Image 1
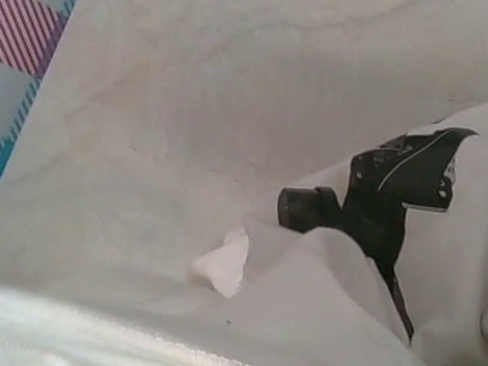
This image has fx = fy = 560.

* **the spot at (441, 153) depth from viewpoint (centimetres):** 24.3
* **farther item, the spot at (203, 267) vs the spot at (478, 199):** spot at (203, 267)
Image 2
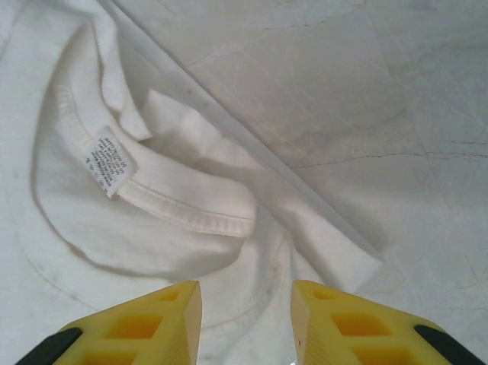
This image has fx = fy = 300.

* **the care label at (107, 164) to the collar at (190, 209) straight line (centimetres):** 4.7
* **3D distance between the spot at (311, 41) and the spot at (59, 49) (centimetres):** 13.6
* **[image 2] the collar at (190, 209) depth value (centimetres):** 14.8
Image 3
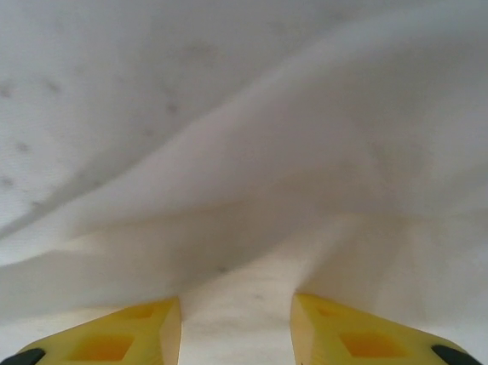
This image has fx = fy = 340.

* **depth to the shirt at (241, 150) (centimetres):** 7.2
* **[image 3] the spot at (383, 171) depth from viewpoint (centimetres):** 7.4
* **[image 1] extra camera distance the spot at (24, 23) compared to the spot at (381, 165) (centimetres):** 44.2
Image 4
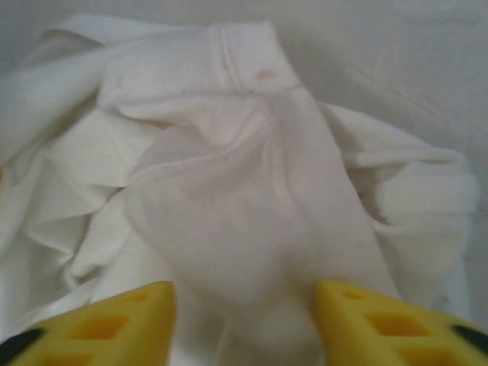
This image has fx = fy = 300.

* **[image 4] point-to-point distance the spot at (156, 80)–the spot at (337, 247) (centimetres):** 9.3
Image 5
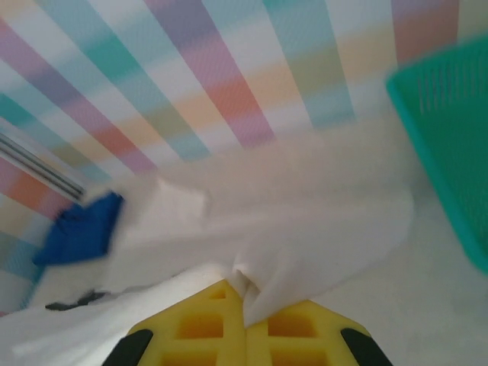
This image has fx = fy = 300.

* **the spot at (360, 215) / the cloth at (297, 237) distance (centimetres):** 10.9
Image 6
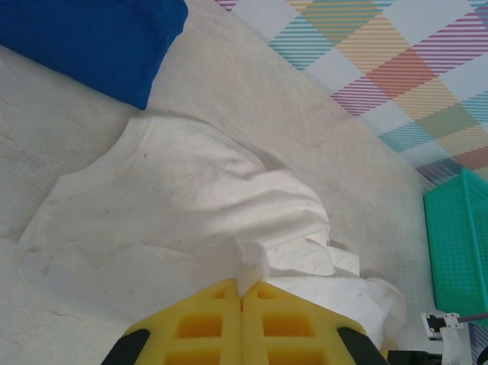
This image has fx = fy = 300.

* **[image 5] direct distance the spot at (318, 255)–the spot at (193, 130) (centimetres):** 40.5
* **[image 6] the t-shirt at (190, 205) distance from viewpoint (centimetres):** 34.3
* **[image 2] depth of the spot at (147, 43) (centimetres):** 17.1
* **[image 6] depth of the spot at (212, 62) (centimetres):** 44.8
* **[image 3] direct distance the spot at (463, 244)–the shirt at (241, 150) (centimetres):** 6.0
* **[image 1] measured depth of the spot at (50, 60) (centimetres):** 73.4
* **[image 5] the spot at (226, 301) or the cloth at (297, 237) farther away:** cloth at (297, 237)
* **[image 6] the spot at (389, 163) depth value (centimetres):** 68.8
